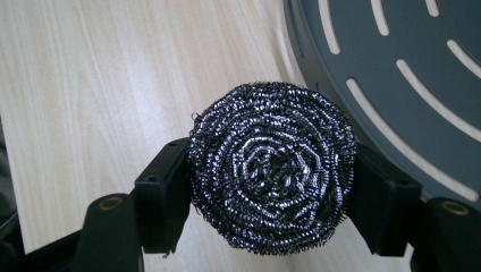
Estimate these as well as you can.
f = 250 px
To fit around the round steel-wool scourer at 272,144, the fingers should spread 4.5 centimeters.
The camera sees the dark slotted tray at 418,120 at a depth of 17.5 centimeters.
The round steel-wool scourer at 272,144 lies at roughly 6.6 centimeters from the camera.
The straight-line distance between the round steel-wool scourer at 272,144 and the dark slotted tray at 418,120 is 16.2 centimeters.
